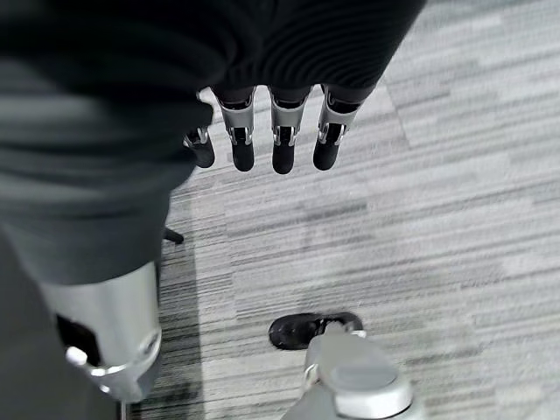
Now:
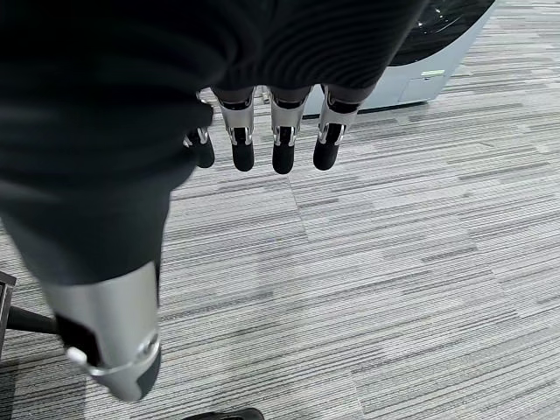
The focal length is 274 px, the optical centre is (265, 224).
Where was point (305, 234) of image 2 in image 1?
[406, 140]
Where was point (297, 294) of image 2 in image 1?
[396, 206]
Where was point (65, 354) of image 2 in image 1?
[174, 259]
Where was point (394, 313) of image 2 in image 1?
[519, 226]
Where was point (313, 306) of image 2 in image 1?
[415, 219]
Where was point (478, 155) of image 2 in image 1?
out of view
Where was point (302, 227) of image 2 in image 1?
[402, 131]
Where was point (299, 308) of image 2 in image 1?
[398, 221]
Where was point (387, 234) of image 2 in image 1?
[516, 133]
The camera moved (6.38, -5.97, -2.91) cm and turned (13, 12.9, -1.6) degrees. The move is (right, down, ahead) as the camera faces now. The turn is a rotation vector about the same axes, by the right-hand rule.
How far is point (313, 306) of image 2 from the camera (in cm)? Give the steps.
Match in image 1: (415, 219)
Lens distortion: small
Without the rotation = (415, 219) rotated by (-13, -12.9, 1.6) degrees = (344, 283)
Shift in x = 344 - 313 = 31 px
Pixels from centre = 344 - 265 = 79 px
Depth = (focal length * move right - pixels from centre * move ahead) / shift = (274 * 6.38 - 79 * (-2.91)) / 31 = (1748.12 - (-229.89)) / 31 = 1978.01 / 31 = 63.8 cm
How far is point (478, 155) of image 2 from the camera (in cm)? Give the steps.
Match in image 1: out of view, so can't triangulate
Depth by eye ≈ 91.1 cm
